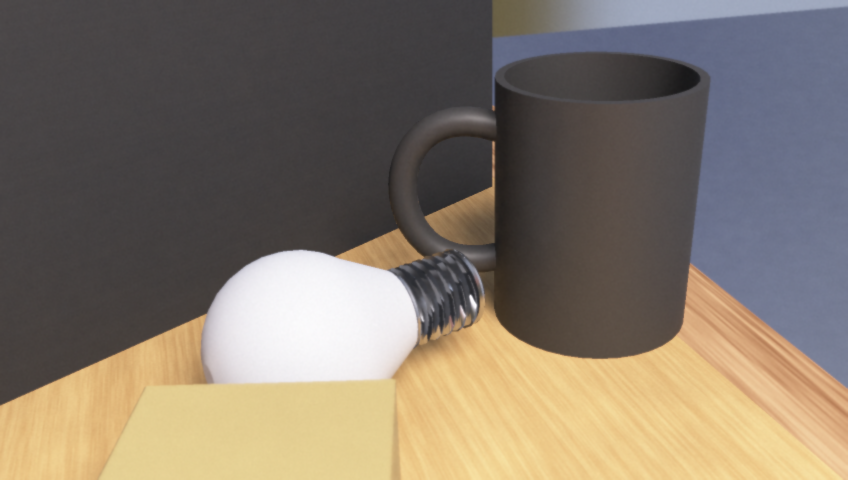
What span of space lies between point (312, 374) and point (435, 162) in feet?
0.613

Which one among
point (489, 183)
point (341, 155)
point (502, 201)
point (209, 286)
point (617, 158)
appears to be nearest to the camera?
point (617, 158)

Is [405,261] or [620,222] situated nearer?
[620,222]

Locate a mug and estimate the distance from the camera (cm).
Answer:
(579,197), 25.4 cm

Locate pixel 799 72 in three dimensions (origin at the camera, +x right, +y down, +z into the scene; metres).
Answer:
(1.805, -0.805, 4.026)

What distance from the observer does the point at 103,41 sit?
256mm

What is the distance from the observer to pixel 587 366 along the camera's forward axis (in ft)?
0.895

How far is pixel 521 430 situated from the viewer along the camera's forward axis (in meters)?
0.244

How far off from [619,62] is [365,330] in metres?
0.143

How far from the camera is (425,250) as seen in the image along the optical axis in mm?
295

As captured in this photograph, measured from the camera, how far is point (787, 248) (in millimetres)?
2311

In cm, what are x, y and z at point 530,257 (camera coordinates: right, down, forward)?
(3.5, 0.6, 27.2)

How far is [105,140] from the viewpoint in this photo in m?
0.265

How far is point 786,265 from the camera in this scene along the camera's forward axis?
222.0cm

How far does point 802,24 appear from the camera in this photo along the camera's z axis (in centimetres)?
504.7

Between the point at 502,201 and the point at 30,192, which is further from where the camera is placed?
the point at 502,201

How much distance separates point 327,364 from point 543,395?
7.8 centimetres

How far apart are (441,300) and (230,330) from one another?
66 mm
